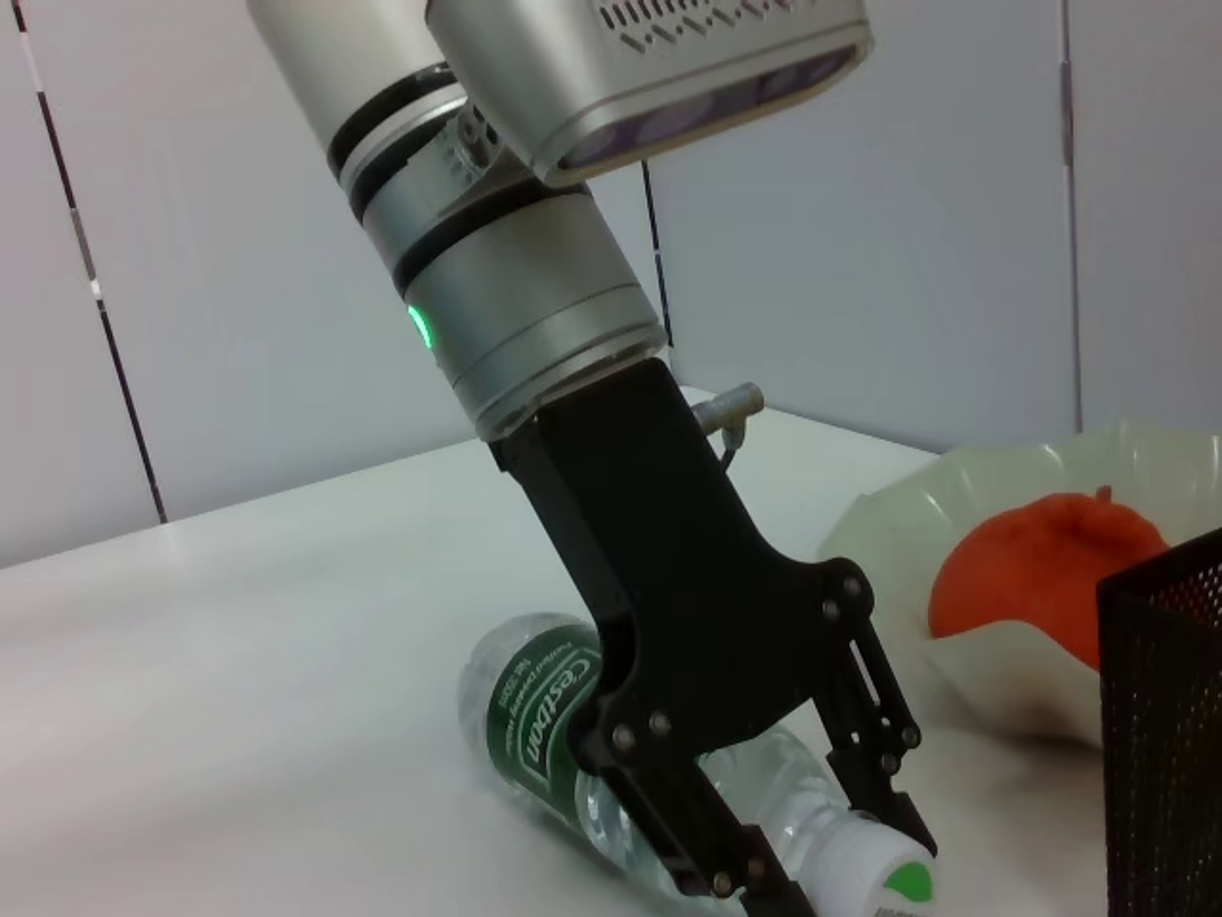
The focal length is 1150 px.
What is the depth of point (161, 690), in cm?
53.4
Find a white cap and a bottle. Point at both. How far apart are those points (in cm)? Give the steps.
White cap: at (863, 870), depth ~ 26.3 cm
Bottle: at (531, 669), depth ~ 36.8 cm
Gap in the image plane ~ 8.7 cm
Depth gap = 36.8 - 26.3 = 10.5 cm
Total distance = sqrt(gap in the image plane**2 + depth gap**2) = sqrt(8.7**2 + 10.5**2) = 13.6 cm
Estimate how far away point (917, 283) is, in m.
0.661
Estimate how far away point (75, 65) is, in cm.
72.6
